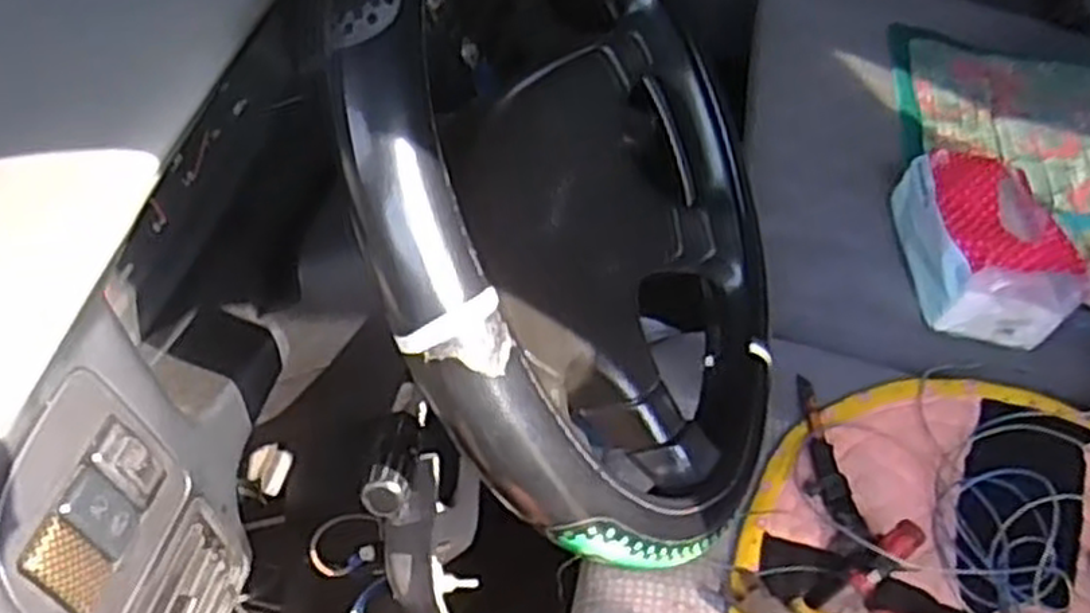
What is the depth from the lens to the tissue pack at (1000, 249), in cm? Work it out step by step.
Edge pixels: (989, 156), (989, 344)
Physical size parallel to the image plane ≈ 18.4 cm
Size in the image = 344 - 156 = 188 px
Focal length ≈ 950 px
Depth = focal length · physical size / size in the image = 950 · 18.4 / 188 = 93.0 cm
